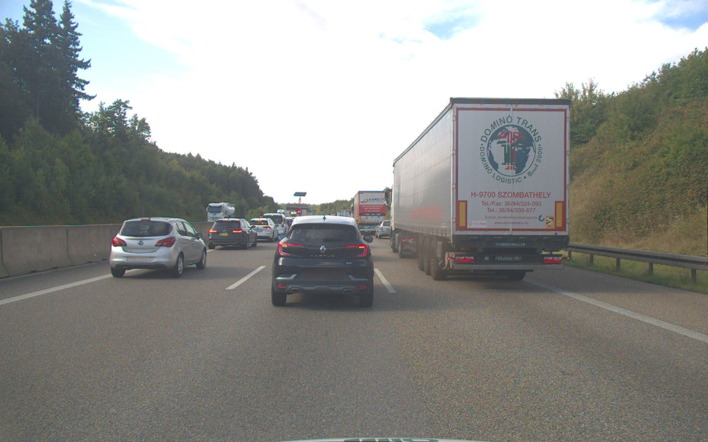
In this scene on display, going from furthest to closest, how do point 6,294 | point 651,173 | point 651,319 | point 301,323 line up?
point 651,173 → point 6,294 → point 651,319 → point 301,323

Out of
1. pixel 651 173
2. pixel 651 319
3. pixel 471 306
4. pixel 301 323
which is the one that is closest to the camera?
pixel 301 323

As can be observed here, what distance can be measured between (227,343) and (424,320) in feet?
10.6

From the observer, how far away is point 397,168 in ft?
82.2

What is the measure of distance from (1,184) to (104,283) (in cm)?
4676

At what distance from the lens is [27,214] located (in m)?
57.2

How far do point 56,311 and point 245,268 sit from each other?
331 inches

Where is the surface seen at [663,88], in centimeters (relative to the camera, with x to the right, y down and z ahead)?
(2379, -962, 4655)

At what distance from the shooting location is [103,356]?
656 centimetres

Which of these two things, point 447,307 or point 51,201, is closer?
point 447,307

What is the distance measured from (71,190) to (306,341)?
70.3 m

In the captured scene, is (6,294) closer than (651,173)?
Yes

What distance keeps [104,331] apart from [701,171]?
24.3m

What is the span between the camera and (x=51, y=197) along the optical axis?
63.7 m

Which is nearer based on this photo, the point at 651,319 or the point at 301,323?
the point at 301,323

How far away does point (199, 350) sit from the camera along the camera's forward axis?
698cm

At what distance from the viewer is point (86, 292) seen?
12.1 meters

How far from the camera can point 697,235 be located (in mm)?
21174

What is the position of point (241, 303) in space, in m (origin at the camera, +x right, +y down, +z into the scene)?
(-2.14, 1.49, 10.76)

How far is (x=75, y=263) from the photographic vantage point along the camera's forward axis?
18.1 metres

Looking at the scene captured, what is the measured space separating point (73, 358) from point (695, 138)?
26927 millimetres

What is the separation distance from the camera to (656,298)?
39.3 feet

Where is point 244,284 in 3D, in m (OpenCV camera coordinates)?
(-2.65, 1.48, 13.73)
